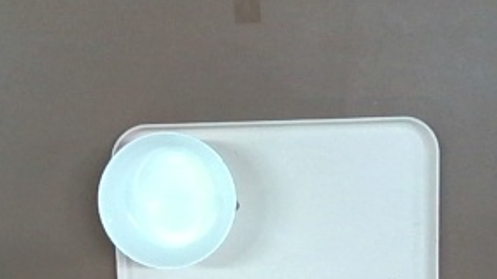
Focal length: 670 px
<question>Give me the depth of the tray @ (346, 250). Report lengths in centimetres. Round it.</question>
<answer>It's about 64 cm away.</answer>
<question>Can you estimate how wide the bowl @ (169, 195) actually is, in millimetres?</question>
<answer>Somewhere near 121 mm.</answer>
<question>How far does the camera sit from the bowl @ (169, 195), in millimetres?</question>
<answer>I'd estimate 614 mm.</answer>
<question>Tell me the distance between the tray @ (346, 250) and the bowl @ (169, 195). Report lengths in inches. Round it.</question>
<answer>Looks like 7 in.</answer>
